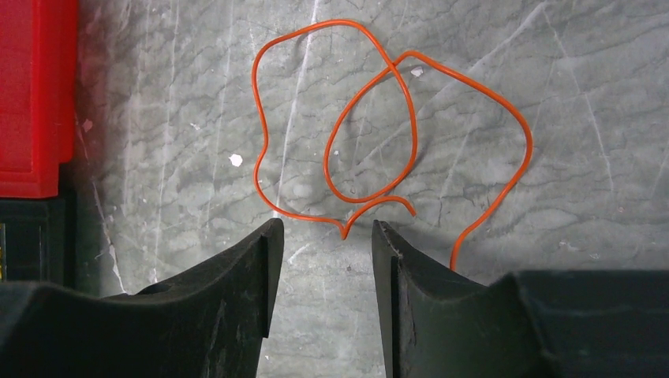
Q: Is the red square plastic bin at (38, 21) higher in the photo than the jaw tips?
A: Yes.
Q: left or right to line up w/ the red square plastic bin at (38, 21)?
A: Left.
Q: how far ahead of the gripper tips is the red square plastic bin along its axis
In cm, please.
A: About 8.0 centimeters.
